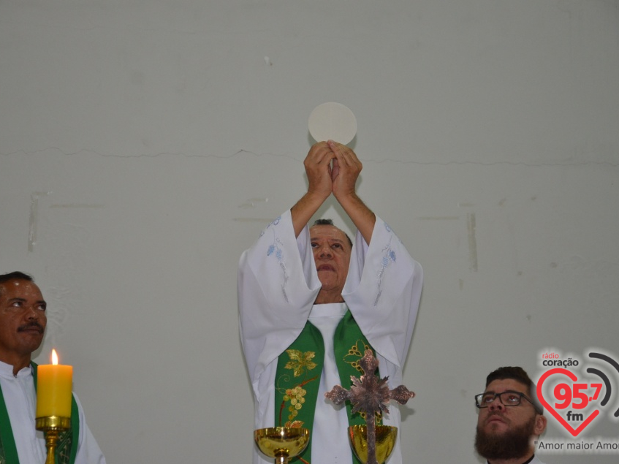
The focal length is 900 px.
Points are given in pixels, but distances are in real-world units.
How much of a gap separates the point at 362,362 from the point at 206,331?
101 inches

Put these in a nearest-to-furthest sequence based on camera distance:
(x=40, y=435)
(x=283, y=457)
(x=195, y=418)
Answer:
(x=283, y=457) → (x=40, y=435) → (x=195, y=418)

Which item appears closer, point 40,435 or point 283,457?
point 283,457

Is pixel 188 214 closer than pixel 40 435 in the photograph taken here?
No

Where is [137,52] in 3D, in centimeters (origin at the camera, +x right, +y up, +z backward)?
(-113, 118, -589)

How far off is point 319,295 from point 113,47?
2.42m

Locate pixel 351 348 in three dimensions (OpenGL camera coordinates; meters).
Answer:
(0.20, -0.55, -4.27)

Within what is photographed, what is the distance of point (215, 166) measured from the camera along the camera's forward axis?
574cm

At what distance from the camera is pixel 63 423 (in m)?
2.93

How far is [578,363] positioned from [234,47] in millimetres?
2977

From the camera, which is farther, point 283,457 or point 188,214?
point 188,214

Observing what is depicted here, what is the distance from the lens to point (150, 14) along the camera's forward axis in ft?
19.5

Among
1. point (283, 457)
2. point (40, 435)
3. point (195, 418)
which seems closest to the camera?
point (283, 457)

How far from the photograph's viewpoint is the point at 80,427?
177 inches

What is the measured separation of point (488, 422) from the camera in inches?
174

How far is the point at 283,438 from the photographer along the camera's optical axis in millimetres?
2841

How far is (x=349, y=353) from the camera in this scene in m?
4.26

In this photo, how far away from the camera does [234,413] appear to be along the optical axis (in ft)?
17.6

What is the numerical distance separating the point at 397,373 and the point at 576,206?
2.21 m

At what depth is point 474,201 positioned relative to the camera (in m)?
5.82

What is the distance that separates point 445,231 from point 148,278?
188cm

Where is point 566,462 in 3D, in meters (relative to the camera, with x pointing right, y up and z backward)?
(1.52, -1.37, -5.38)

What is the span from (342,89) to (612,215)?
1.93m
